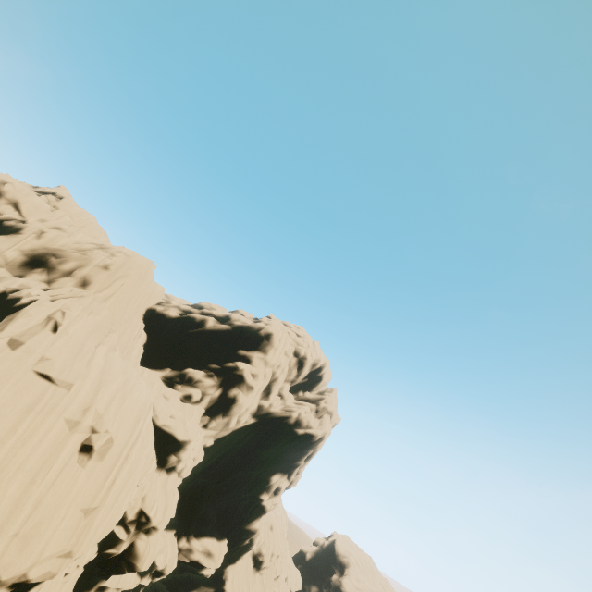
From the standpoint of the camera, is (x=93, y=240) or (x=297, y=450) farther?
(x=297, y=450)

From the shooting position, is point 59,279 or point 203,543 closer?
point 59,279

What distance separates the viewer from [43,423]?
46.1 ft

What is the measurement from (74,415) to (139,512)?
11524 mm

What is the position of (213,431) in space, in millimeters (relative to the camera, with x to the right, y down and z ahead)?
(-8793, 14392, 31438)

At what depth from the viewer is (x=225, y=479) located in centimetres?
3762

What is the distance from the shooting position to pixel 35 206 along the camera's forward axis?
99.1ft

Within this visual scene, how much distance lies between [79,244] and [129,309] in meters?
7.34

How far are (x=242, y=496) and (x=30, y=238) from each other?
38308 mm

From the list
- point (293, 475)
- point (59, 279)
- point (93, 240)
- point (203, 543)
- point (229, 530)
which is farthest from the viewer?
point (293, 475)

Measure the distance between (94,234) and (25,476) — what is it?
3489 centimetres

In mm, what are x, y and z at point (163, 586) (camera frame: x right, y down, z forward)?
(-19577, 42906, 43656)

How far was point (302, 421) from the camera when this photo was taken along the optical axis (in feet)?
127

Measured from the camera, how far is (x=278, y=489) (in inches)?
1683

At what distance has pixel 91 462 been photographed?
1545cm

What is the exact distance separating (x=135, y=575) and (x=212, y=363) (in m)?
19.7

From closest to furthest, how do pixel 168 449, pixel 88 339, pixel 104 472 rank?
pixel 104 472
pixel 88 339
pixel 168 449

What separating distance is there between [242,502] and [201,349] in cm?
2375

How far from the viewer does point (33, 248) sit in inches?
936

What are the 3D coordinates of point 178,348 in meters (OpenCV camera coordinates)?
(-12.95, 5.78, 32.75)

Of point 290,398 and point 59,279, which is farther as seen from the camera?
point 290,398

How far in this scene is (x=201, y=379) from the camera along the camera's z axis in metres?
29.9

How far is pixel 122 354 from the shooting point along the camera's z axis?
2398 cm
